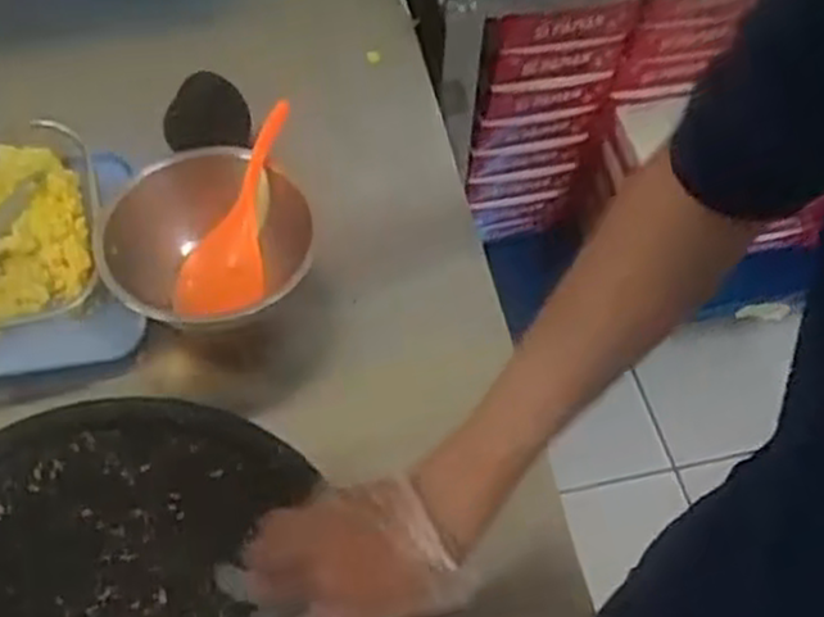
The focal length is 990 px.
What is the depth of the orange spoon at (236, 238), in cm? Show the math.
Opposite edges: (277, 102), (250, 310)
True size across the line of sight ≈ 17.1 cm
Apparent size = √((277 − 250)² + (310 − 102)²) = 210 px
Distance from the camera = focal length × true size ÷ apparent size = 990 × 17.1 ÷ 210 = 80.6 cm
